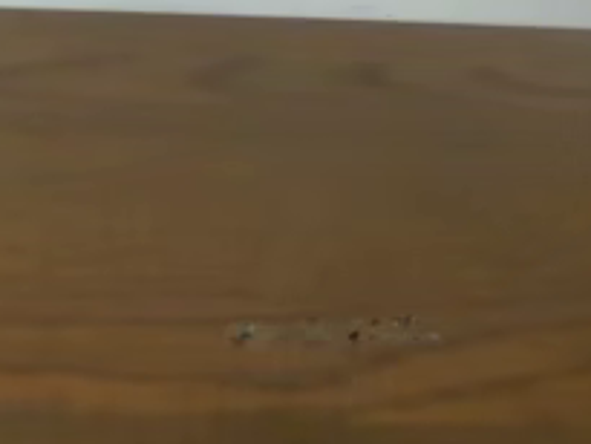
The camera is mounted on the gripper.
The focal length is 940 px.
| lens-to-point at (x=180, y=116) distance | 19.4 in |
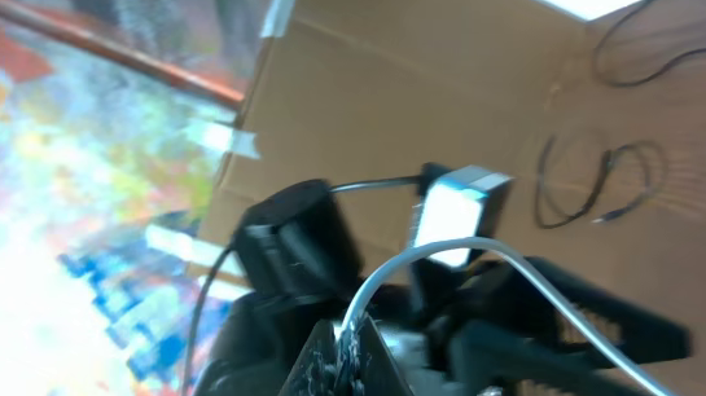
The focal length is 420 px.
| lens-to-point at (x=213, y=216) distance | 35.6 in |
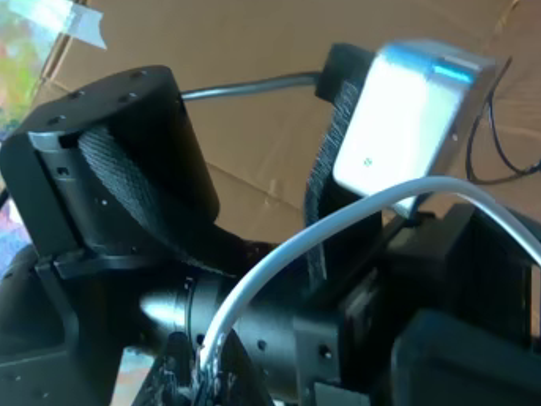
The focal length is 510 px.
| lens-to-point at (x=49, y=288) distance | 7.4 in |
